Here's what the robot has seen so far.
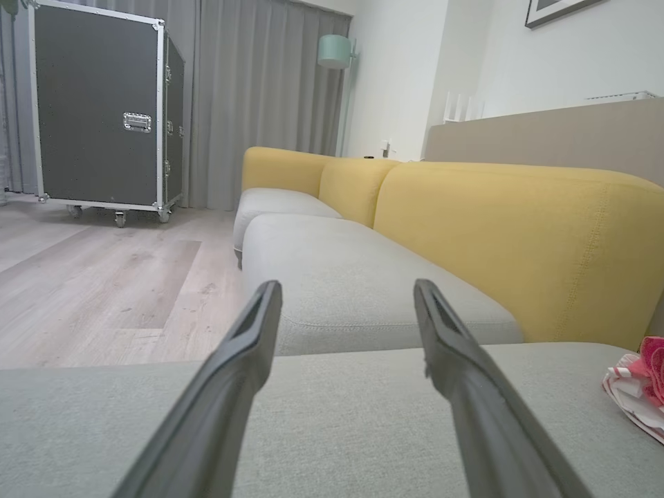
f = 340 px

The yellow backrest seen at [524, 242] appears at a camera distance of 0.79 m.
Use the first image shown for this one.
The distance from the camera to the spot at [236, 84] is 3.20 m.
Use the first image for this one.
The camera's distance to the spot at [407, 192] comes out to 1.39 m.
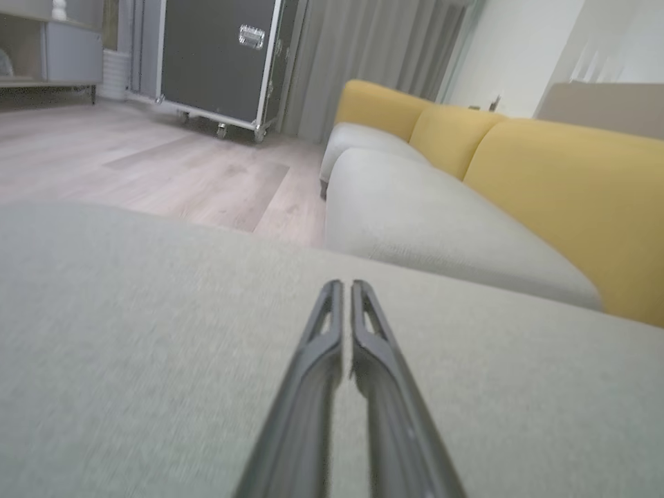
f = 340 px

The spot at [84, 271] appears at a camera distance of 0.26 m.
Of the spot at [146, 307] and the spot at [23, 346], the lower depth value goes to the spot at [23, 346].
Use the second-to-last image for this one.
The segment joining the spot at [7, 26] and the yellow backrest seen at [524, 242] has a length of 3.90 m.
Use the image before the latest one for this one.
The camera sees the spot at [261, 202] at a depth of 1.90 m.
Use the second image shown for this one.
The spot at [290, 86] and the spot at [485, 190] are 2.53 m apart.
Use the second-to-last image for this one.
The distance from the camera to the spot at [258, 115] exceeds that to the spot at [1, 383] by 3.00 m.
